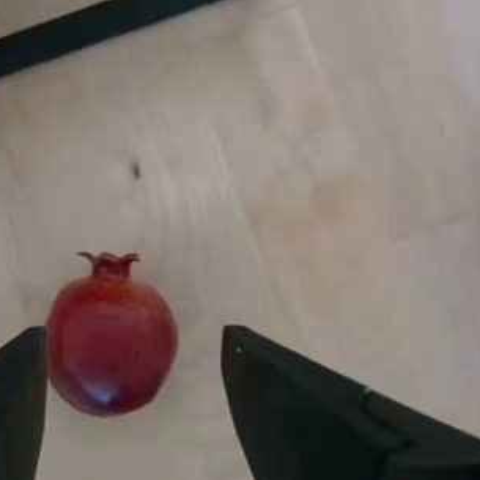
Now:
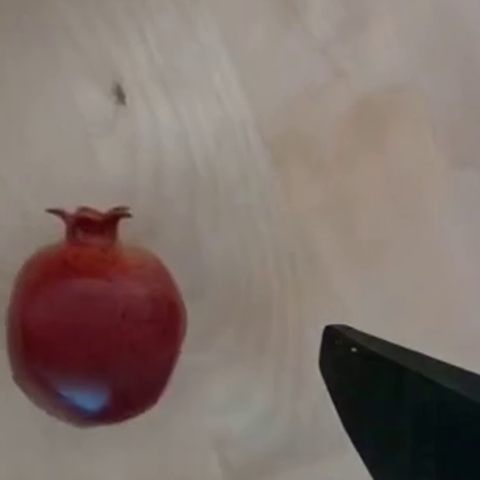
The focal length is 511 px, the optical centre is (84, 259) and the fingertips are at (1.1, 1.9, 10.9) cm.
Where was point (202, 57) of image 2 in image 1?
[200, 146]
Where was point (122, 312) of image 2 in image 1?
[130, 329]
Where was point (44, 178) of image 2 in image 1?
[77, 228]
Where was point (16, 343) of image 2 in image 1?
[52, 350]
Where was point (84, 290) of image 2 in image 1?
[103, 312]
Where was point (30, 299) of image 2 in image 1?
[64, 318]
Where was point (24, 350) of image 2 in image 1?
[58, 355]
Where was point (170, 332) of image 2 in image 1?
[165, 346]
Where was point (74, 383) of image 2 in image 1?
[93, 381]
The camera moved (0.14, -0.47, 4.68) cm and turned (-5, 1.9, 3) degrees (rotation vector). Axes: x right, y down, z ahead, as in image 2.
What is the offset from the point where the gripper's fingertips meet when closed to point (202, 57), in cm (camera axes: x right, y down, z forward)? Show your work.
In image 1: (200, 146)
Lens distortion: small
With the camera's turn undone = (200, 146) rotated by (5, -1.9, -3) degrees = (178, 94)
Disparity in y = 94 − 57 = 37 px
Pixels from centre = 94 − 259 = -165 px
Depth = (focal length × move down − pixels from centre × move ahead) ÷ disparity = (511 × (-0.47) − (-165) × 4.68) ÷ 37 = (-240.17 − (-772.2)) ÷ 37 = 532.03 ÷ 37 = 14.4 cm
Right of the camera = (x − centre x) × depth ÷ focal length = (202 − 84) × 14.4 ÷ 511 = 3.3 cm
Down from the camera = (y − centre y) × depth ÷ focal length = (57 − 259) × 14.4 ÷ 511 = -5.7 cm
From the fingertips = (right, down, depth) − fingertips = (3.3, -5.7, 14.4) − (1.1, 1.9, 10.9) = (2.2, -7.6, 3.5) cm
Would closing now pinch that exact spot? no
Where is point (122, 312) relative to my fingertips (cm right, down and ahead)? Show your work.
In image 1: (130, 329)
Lens distortion: small
With the camera's turn undone = (130, 329) rotated by (5, -1.9, -3) degrees = (115, 282)
Disparity in y = 282 − 312 = -30 px
Pixels from centre = 282 − 259 = 23 px
Depth = (focal length × move down − pixels from centre × move ahead) ÷ disparity = (511 × (-0.47) − 23 × 4.68) ÷ (-30) = (-240.17 − 107.64) ÷ (-30) = -347.81 ÷ (-30) = 11.6 cm
Right of the camera = (x − centre x) × depth ÷ focal length = (122 − 84) × 11.6 ÷ 511 = 0.9 cm
Down from the camera = (y − centre y) × depth ÷ focal length = (312 − 259) × 11.6 ÷ 511 = 1.2 cm
From the fingertips = (right, down, depth) − fingertips = (0.9, 1.2, 11.6) − (1.1, 1.9, 10.9) = (-0.2, -0.7, 0.7) cm
Would closing now pinch that exact spot? maybe
